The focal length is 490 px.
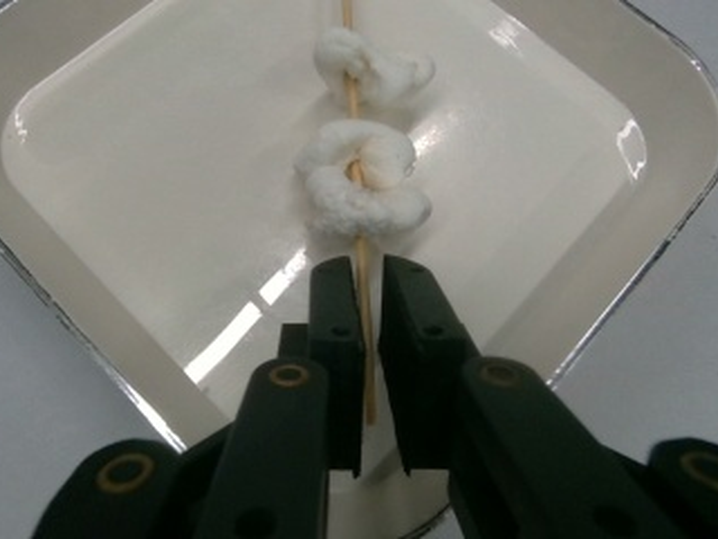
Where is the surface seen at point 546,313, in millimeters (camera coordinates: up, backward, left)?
(-11, -122, -45)

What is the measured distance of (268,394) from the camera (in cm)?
6.4

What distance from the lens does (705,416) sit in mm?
123

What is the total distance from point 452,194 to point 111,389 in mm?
96

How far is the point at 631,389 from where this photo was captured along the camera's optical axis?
0.123 m

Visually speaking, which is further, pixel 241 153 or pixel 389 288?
pixel 241 153

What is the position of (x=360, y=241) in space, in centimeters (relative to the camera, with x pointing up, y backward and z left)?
(0.6, -10.7, 0.0)

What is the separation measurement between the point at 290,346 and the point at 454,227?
2.38 inches

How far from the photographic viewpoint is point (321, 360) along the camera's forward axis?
75 mm

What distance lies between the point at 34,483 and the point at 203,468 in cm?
6.7

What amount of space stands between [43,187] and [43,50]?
36 millimetres

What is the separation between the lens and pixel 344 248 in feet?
0.381

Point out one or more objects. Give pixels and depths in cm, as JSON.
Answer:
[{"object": "thin wooden stick", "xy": [362, 279], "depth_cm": 10.1}]

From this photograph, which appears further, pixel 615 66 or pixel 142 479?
pixel 615 66

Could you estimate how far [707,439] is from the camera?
12.1cm

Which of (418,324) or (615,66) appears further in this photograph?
(615,66)

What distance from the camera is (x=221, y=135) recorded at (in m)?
0.125

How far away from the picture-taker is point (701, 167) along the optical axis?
0.124 m
